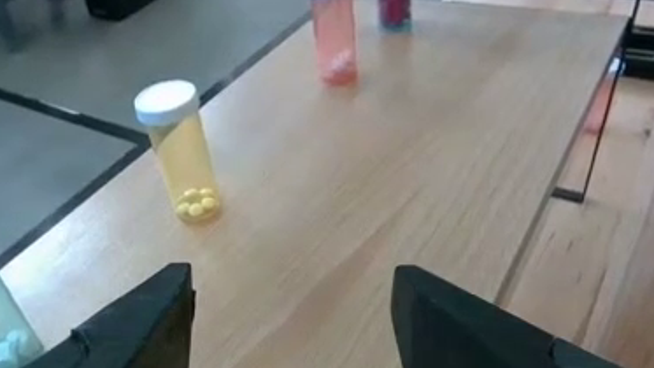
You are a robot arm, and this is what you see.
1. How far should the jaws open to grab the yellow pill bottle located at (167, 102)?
about 2.2 cm
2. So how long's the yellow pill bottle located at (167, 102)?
about 6.5 cm
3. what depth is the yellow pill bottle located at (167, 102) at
about 23.0 cm
